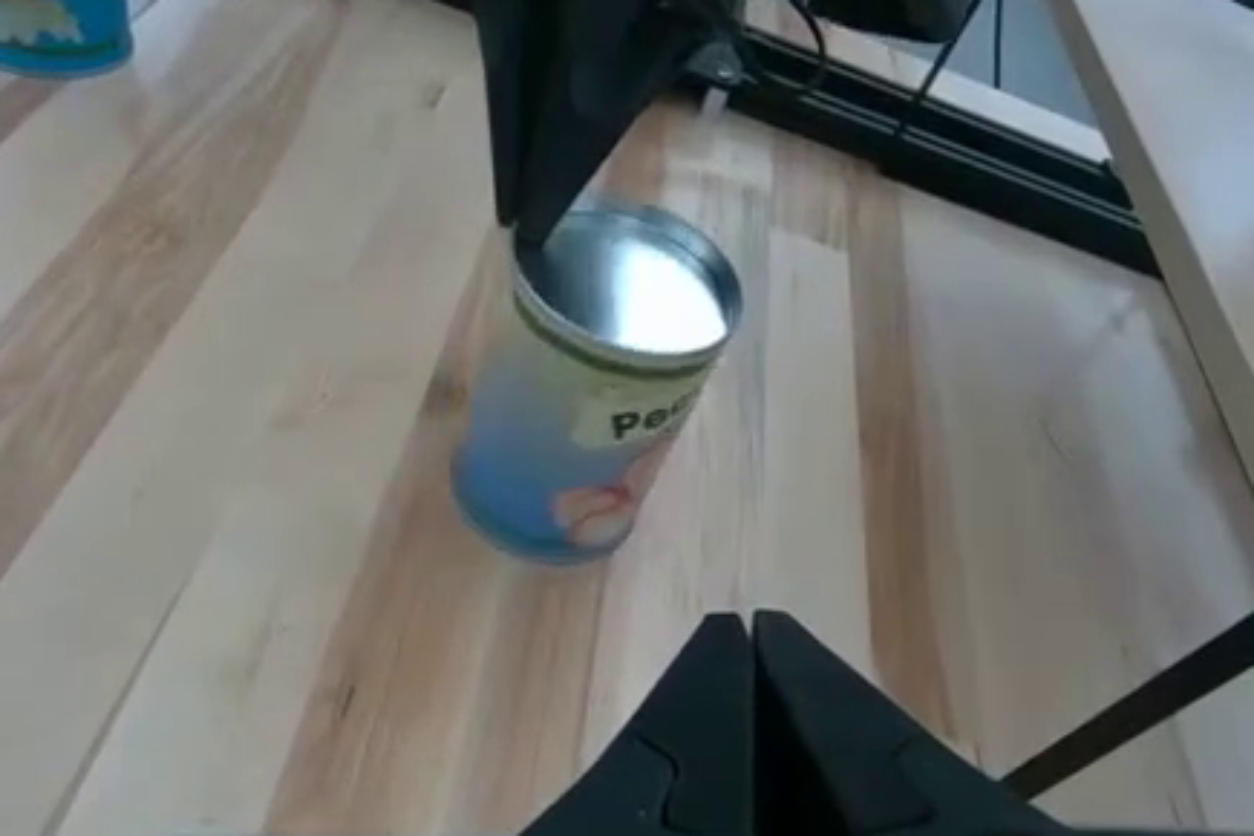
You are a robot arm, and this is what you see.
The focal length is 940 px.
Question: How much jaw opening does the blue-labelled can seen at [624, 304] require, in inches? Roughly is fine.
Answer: 2 inches

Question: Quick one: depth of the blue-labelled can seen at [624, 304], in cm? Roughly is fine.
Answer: 25 centimeters

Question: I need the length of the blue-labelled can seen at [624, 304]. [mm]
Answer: 118 millimeters

